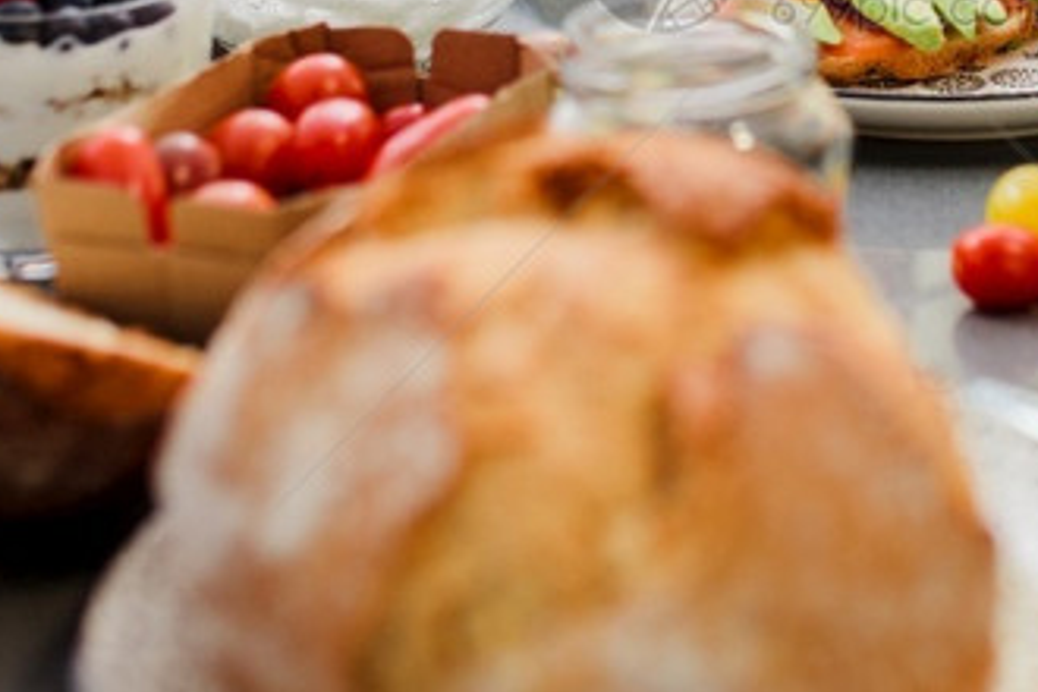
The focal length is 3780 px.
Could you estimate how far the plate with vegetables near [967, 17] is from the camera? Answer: 1.52 metres.
